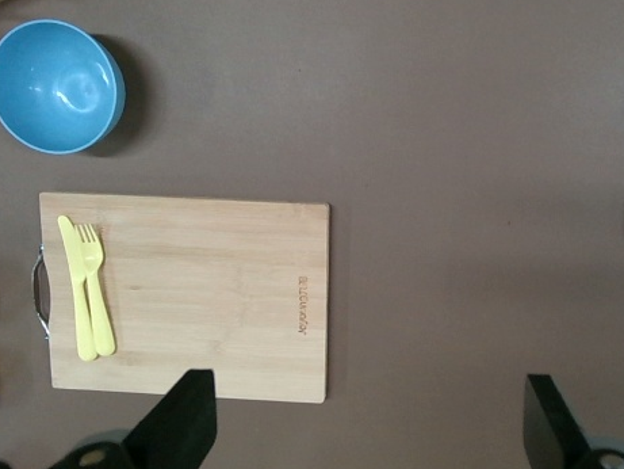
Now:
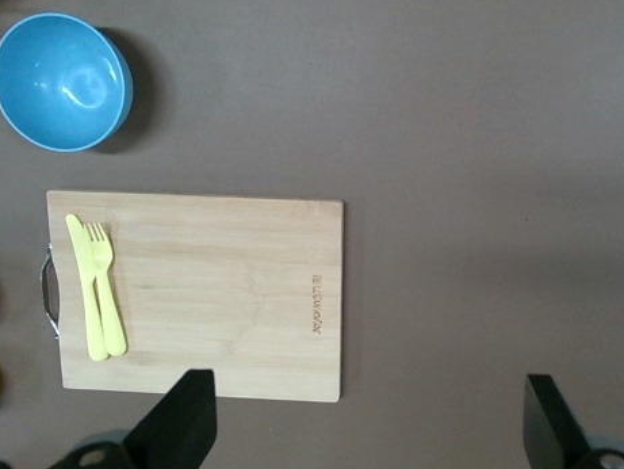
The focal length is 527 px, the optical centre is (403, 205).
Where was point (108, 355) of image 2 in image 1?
[98, 355]
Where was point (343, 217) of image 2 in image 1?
[329, 220]
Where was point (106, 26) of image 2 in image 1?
[99, 32]
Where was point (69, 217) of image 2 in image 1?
[61, 218]
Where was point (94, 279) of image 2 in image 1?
[84, 280]
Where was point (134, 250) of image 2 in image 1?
[124, 251]
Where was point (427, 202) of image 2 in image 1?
[411, 206]
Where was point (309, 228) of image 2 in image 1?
[296, 230]
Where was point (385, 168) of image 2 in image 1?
[370, 172]
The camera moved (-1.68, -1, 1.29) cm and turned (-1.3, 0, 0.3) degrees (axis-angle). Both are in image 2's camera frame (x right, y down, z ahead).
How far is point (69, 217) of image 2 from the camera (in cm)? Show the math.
Same point in image 1: (61, 218)
Lens distortion: small
With the camera's turn undone = (61, 218) rotated by (1.3, 0, -0.3) degrees = (61, 208)
Shift in y = 208 - 217 = -9 px, too small to triangulate
Depth by eye ≈ 57.8 cm
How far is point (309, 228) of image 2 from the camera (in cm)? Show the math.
Same point in image 1: (296, 230)
Lens distortion: small
With the camera's turn undone = (296, 230) rotated by (1.3, 0, -0.3) degrees = (296, 219)
Shift in x = 296 - 309 = -13 px
Pixels from centre = 296 - 403 = -107 px
Depth = (focal length · move right - pixels from centre · move ahead) / shift = (527 · (-1.68) - (-107) · 1.29) / (-13) = (-885.36 - (-138.03)) / (-13) = -747.33 / (-13) = 57.5 cm
